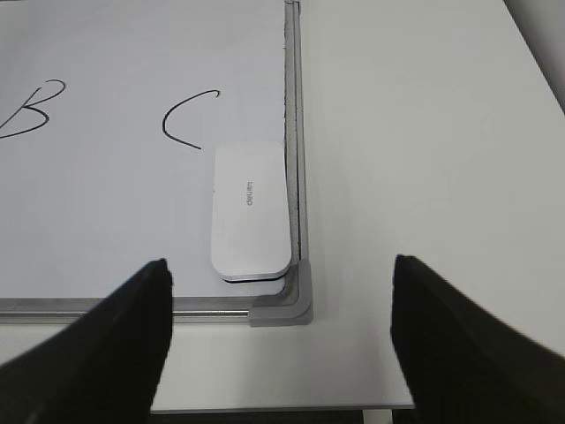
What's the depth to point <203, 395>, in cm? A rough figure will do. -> Looks like 30 cm.
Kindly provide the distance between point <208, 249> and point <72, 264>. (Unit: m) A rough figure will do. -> About 0.11 m apart.
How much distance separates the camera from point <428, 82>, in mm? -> That's 477 mm.
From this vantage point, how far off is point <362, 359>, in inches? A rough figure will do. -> 12 in.
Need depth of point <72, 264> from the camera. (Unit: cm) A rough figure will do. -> 36 cm.
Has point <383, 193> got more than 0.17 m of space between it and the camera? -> yes
